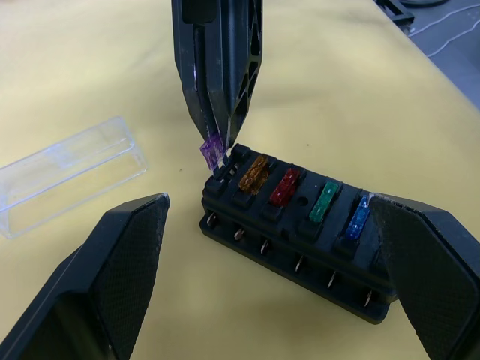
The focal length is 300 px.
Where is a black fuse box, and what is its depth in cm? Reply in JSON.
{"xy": [309, 251], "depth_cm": 12.8}
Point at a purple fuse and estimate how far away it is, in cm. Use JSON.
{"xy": [212, 149], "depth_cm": 13.4}
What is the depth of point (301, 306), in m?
0.137
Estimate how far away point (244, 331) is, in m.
0.131
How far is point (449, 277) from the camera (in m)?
0.063
